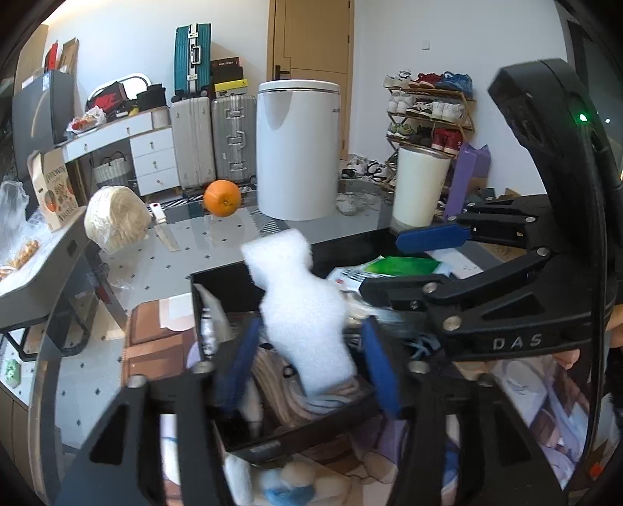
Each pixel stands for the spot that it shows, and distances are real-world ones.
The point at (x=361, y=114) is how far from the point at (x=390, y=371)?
That's roughly 2648 millimeters.
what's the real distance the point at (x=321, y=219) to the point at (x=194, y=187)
Around 1647 millimeters, point to point.
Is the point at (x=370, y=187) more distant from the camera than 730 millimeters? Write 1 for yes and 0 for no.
0
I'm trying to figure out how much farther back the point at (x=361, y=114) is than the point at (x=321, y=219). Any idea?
Estimated 1760 millimeters.
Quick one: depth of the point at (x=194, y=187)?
Estimated at 1659 millimeters.
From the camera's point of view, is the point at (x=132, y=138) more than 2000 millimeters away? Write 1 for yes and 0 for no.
0
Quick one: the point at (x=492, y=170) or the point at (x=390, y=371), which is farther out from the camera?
Farther: the point at (x=492, y=170)
